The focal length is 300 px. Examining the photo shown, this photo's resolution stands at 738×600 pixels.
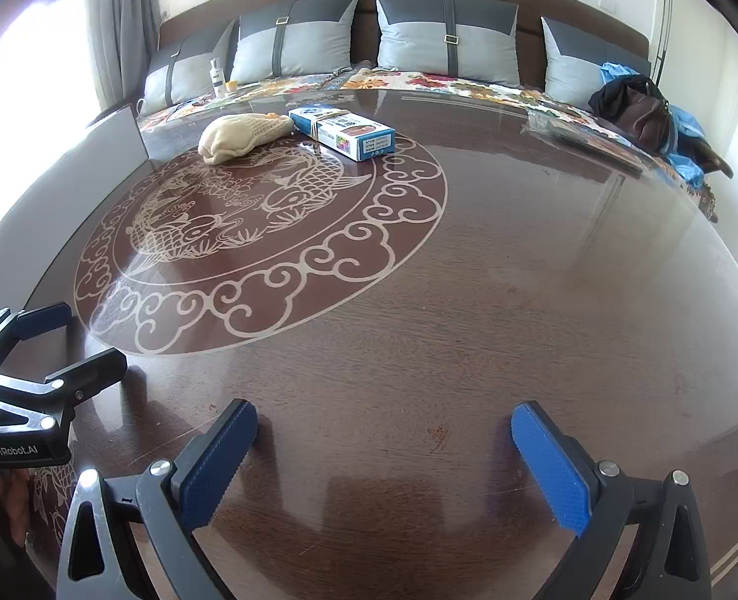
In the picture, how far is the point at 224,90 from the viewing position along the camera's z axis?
872mm

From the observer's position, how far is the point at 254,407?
0.359 feet

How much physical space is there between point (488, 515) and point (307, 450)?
0.07m

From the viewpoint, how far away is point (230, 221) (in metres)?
0.20

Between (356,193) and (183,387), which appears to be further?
(356,193)

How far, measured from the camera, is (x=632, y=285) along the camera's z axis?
5.86 inches

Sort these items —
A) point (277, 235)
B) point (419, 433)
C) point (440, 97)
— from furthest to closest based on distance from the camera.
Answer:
point (440, 97)
point (277, 235)
point (419, 433)

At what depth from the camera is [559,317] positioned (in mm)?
136

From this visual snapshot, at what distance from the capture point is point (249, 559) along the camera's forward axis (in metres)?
0.07

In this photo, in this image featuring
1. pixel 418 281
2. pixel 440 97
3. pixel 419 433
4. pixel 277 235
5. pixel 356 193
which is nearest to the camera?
pixel 419 433

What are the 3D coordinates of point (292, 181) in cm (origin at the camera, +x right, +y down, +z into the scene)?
(-6.2, -9.6, 22.5)

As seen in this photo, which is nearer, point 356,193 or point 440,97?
point 356,193

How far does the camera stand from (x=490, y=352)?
0.13 meters

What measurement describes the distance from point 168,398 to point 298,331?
0.245 ft

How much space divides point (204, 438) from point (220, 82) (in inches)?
49.93

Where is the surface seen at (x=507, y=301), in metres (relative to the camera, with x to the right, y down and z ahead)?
(0.071, 0.000, 0.144)

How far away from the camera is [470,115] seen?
1.120ft

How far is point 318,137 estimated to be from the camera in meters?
0.27

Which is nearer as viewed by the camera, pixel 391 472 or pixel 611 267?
pixel 391 472

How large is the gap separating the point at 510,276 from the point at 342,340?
0.321ft

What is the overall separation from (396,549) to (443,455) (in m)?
0.04

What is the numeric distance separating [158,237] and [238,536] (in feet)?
0.71

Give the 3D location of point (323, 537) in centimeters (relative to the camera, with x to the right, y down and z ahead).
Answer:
(-1.7, 8.4, 8.2)
